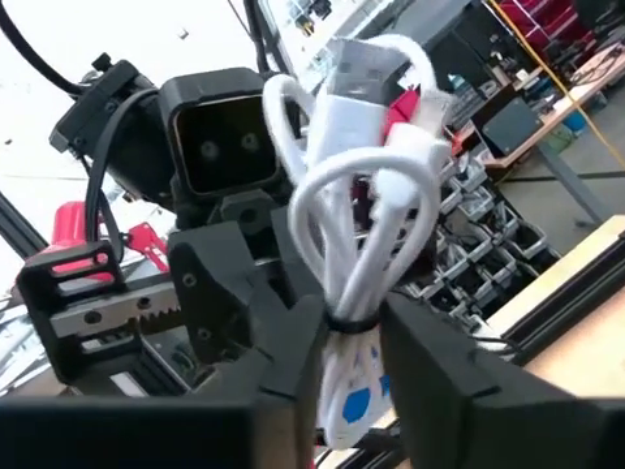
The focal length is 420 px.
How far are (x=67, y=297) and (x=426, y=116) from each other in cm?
15.6

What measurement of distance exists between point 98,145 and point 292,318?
0.600ft

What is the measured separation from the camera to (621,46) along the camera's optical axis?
2.195 m

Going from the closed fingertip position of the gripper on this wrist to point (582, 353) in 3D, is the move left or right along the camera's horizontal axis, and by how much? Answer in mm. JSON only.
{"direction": "right", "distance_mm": 347}

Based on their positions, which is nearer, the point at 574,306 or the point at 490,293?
the point at 574,306

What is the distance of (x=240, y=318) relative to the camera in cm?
15.7

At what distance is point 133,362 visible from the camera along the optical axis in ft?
0.614

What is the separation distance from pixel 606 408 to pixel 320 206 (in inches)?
2.77

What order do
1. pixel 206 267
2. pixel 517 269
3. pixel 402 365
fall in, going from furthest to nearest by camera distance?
pixel 517 269, pixel 206 267, pixel 402 365

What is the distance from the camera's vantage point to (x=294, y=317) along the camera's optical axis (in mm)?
88

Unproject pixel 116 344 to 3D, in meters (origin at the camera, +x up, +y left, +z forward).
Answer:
(-0.049, 0.087, 0.184)

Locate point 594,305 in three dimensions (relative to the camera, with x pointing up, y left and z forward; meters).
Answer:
(-0.103, -0.406, 0.602)

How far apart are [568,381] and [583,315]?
0.402 feet

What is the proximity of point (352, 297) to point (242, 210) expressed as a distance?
101 mm

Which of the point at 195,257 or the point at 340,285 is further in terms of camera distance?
the point at 195,257

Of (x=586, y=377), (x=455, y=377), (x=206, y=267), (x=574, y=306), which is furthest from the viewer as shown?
(x=574, y=306)

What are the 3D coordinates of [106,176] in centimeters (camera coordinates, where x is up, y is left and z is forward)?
(3.4, 12.1, 24.5)

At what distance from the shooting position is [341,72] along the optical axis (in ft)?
0.352

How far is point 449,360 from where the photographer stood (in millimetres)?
69

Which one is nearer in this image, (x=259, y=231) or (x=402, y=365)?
(x=402, y=365)

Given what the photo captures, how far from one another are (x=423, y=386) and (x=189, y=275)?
0.112 m

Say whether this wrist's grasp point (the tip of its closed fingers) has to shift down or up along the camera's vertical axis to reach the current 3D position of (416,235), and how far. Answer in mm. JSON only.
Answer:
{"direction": "up", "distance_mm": 19}

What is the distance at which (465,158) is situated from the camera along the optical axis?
2336 millimetres

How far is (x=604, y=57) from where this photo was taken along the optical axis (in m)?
2.341

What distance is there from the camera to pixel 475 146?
7.931 feet

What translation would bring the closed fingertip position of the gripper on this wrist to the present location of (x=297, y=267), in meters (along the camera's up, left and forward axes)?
(0.007, 0.015, 0.052)

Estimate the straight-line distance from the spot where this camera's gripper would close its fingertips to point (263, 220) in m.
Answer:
0.092
